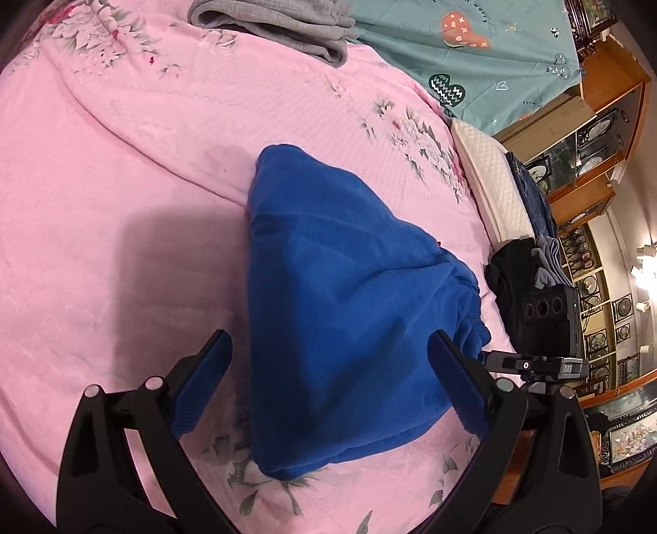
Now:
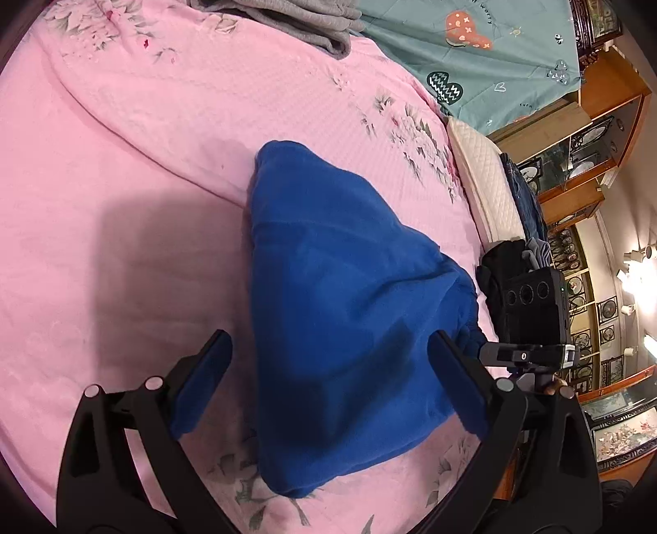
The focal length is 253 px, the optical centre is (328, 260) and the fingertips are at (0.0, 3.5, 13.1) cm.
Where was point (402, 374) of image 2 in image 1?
[396, 361]
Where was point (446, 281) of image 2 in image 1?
[442, 270]
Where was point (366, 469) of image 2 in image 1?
[363, 460]
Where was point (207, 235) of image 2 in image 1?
[211, 231]
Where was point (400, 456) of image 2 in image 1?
[401, 450]
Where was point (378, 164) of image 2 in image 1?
[379, 165]
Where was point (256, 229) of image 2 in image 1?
[253, 224]
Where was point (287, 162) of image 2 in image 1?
[283, 163]
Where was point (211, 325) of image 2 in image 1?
[213, 311]
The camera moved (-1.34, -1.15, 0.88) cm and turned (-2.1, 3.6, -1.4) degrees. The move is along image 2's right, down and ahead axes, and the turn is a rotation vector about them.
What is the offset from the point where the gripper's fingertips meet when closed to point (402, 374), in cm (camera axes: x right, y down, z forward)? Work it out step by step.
In image 1: (396, 361)
Lens distortion: too large to triangulate
Estimated depth ≈ 11.1 cm
Right of the camera ≈ 3.6 cm
Down from the camera ≈ 5.6 cm
From the fingertips = (right, down, depth) − fingertips = (3.6, 5.6, 11.1) − (0.0, 3.5, 13.1) = (3.6, 2.1, -2.0) cm
Between the fingers? maybe
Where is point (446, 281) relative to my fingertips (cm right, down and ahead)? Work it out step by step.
In image 1: (442, 270)
Lens distortion: too large to triangulate
Estimated depth ≈ 15.4 cm
Right of the camera ≈ 7.8 cm
Down from the camera ≈ 1.4 cm
From the fingertips = (right, down, depth) − fingertips = (7.8, 1.4, 15.4) − (0.0, 3.5, 13.1) = (7.8, -2.1, 2.3) cm
Between the fingers? no
